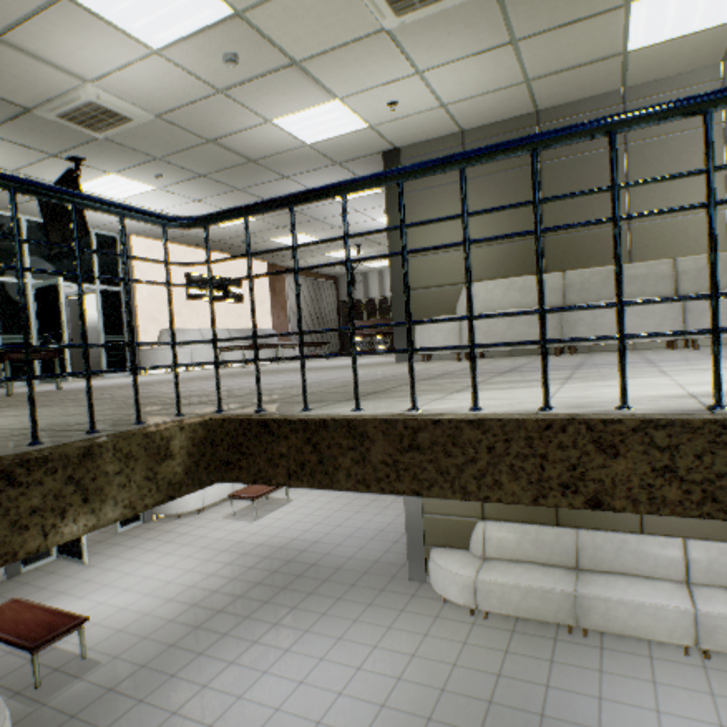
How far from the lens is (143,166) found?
313 inches

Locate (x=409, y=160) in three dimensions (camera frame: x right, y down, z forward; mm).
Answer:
(646, -3085, 8262)

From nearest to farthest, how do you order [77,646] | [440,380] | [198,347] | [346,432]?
[346,432], [440,380], [77,646], [198,347]

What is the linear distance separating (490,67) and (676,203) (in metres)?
2.87

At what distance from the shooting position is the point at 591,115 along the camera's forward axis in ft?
23.9

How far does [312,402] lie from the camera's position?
282 centimetres

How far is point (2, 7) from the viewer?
4179mm

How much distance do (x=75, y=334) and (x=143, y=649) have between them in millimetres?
9188

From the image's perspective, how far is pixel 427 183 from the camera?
26.8 ft

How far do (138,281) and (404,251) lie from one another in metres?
1.19

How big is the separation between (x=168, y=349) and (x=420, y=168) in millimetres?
11097

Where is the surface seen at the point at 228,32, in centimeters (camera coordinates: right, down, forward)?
(-128, -308, 491)

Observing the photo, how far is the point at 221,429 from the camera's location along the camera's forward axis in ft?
7.77

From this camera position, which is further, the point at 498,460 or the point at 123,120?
the point at 123,120

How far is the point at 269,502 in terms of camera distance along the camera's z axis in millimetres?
13372

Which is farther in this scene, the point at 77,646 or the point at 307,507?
the point at 307,507

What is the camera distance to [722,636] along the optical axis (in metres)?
6.24

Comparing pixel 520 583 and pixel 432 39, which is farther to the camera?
pixel 520 583

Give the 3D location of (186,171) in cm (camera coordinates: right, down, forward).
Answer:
(-287, -308, 836)

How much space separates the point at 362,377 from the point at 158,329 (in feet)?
30.9

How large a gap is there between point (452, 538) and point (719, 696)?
11.5ft

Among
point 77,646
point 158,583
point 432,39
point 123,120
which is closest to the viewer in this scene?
point 432,39

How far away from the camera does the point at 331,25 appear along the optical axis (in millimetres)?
5026
